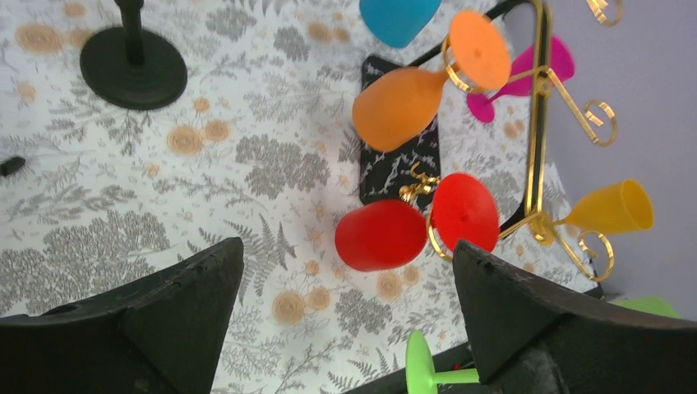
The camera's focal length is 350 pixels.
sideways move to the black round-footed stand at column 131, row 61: 0.25 meters to the left
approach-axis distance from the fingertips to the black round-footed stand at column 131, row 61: 0.30 meters
